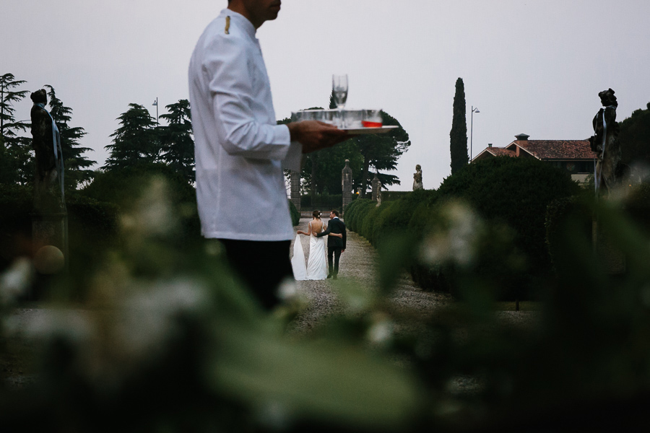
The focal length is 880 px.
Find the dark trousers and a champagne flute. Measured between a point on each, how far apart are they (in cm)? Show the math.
Dark trousers: pixel (260, 266), depth ≈ 312.5 cm
Champagne flute: pixel (339, 93), depth ≈ 310.6 cm
Difference across the image ≈ 67.1 cm
Depth difference = 312.5 − 310.6 = 1.9 cm
Total distance = √(difference across the image² + depth difference²) = √(67.1² + 1.9²) = 67.1 cm
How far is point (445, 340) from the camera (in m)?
1.58
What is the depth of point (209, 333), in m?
1.46
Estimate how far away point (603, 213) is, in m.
1.53
